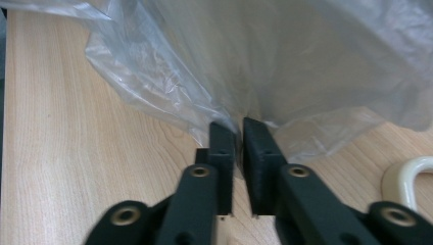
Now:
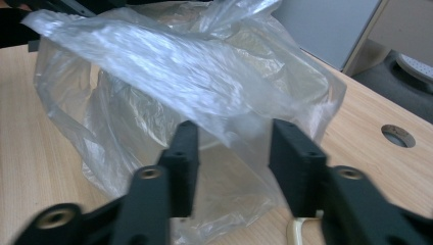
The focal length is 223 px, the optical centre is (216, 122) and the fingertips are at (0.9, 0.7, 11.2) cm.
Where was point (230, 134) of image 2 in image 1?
out of view
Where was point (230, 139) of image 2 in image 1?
out of view
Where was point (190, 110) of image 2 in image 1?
out of view
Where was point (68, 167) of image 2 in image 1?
[86, 78]
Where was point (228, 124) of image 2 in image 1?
out of view
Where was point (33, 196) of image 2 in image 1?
[45, 107]
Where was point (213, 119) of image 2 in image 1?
out of view
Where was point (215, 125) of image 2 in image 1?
out of view
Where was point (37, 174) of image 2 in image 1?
[51, 83]
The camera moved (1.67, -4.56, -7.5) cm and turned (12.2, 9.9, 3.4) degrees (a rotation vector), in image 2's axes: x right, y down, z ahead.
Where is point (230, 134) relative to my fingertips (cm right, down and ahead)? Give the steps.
In image 1: out of view, so can't triangulate
Estimated depth ≈ 11.2 cm
Right of the camera = (x - centre x) * depth / focal length = (230 - 216) * 11.2 / 223 = 0.7 cm
Down from the camera = (y - centre y) * depth / focal length = (134 - 122) * 11.2 / 223 = 0.6 cm
From the fingertips = (right, down, depth) - fingertips = (0.7, 0.6, 11.2) - (0.9, 0.7, 11.2) = (-0.2, -0.1, 0.0) cm
Between the fingers? yes
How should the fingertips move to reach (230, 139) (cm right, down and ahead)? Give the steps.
In image 1: out of view, so can't triangulate
Estimated depth ≈ 11.2 cm
Right of the camera = (x - centre x) * depth / focal length = (230 - 216) * 11.2 / 223 = 0.7 cm
Down from the camera = (y - centre y) * depth / focal length = (139 - 122) * 11.2 / 223 = 0.9 cm
From the fingertips = (right, down, depth) - fingertips = (0.7, 0.9, 11.2) - (0.9, 0.7, 11.2) = (-0.2, 0.2, 0.0) cm
Between the fingers? yes
